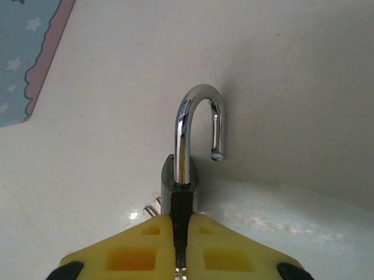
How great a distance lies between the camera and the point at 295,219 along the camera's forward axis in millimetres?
105

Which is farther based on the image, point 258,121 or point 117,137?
point 117,137

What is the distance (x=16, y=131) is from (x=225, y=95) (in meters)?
0.130

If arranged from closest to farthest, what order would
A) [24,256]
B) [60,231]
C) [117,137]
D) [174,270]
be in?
[174,270], [117,137], [60,231], [24,256]

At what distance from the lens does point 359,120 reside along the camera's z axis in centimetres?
8.8

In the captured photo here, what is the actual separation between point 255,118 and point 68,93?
0.297 ft

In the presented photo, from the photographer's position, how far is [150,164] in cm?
12.8

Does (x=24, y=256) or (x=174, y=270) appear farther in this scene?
(x=24, y=256)

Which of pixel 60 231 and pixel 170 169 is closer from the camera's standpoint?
pixel 170 169

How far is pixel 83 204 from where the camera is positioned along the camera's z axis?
15.6 centimetres

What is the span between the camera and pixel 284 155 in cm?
10.1

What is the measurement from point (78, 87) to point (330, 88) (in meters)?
0.106

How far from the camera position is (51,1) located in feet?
0.376

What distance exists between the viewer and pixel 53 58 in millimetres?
137

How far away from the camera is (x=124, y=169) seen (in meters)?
0.135

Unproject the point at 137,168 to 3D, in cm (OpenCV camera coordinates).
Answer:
(-2.3, 1.3, 13.2)

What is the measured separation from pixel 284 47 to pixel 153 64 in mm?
49

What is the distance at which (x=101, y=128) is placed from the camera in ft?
0.444

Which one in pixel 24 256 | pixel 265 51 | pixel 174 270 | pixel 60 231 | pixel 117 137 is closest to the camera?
pixel 174 270

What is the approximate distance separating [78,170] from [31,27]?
0.072 m

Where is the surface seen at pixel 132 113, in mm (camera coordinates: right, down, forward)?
(-24, -11, 125)

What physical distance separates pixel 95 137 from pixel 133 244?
77 mm

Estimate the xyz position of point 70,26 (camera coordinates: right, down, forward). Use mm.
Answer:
(-53, -52, 127)
